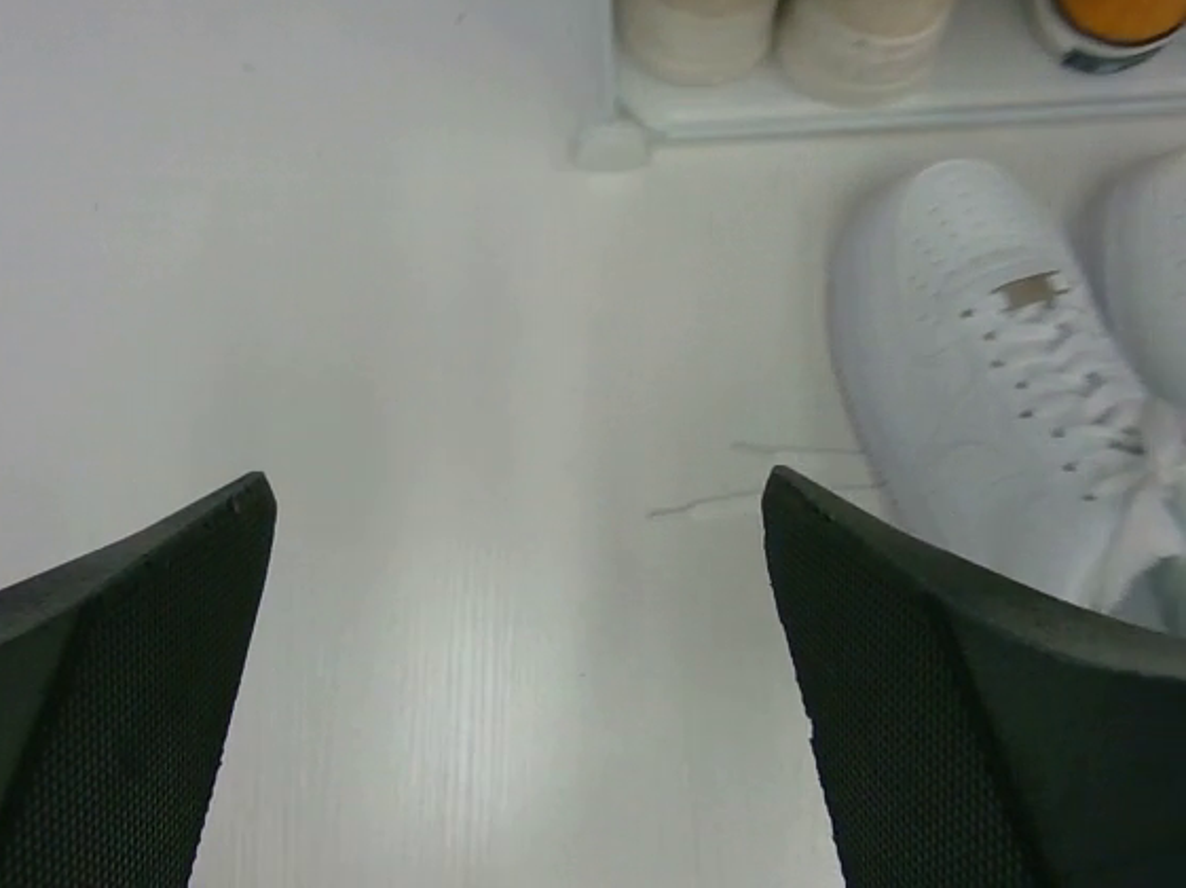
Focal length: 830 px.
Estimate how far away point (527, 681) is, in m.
0.389
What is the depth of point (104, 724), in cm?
9.0
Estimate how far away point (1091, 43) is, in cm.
39.4
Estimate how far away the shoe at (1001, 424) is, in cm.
33.1
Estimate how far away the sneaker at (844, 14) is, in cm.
37.7
